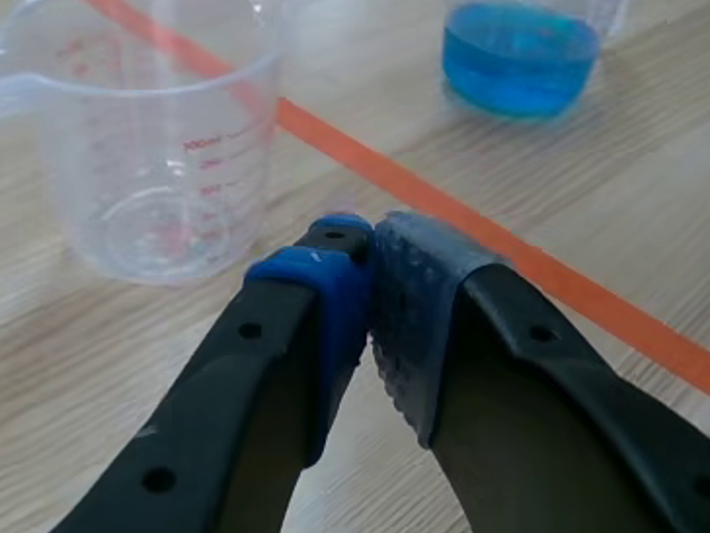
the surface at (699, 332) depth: 29 centimetres
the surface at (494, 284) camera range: 10 centimetres
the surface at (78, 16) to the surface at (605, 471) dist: 24 centimetres
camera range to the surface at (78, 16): 26 centimetres
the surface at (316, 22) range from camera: 47 centimetres
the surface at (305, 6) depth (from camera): 49 centimetres
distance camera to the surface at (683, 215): 34 centimetres
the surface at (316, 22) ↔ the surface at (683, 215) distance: 25 centimetres
